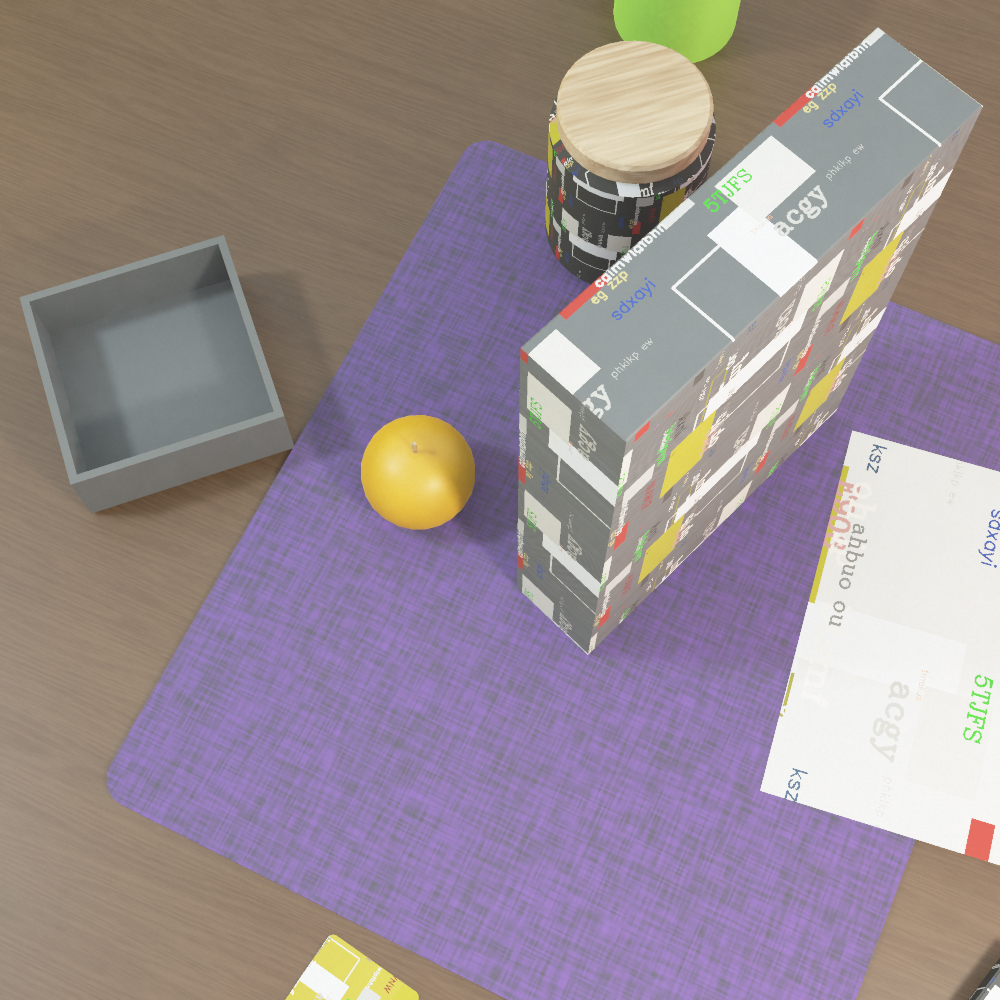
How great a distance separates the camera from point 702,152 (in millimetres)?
783

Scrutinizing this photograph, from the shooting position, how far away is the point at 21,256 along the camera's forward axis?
2.913 ft

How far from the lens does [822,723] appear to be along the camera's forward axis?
2.564 ft

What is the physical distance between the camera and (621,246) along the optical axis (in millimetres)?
824

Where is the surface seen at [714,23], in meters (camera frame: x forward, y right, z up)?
(0.906, 0.129, 0.286)

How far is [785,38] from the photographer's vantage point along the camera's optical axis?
37.07 inches

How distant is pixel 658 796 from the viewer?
769 millimetres

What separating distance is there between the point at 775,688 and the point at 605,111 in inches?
12.23

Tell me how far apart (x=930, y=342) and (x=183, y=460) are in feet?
1.389

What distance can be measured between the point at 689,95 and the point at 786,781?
35.5 cm

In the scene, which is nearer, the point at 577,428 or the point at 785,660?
the point at 577,428

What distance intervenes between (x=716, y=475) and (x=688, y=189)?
0.172 meters

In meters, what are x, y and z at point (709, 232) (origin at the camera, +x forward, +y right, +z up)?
(0.564, 0.078, 0.100)

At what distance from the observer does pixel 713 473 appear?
27.58 inches

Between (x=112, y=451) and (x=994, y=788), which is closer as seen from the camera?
(x=994, y=788)

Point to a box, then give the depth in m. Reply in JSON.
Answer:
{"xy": [724, 335], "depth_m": 0.548}

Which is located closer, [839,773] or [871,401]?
[839,773]

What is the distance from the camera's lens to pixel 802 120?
0.582 meters
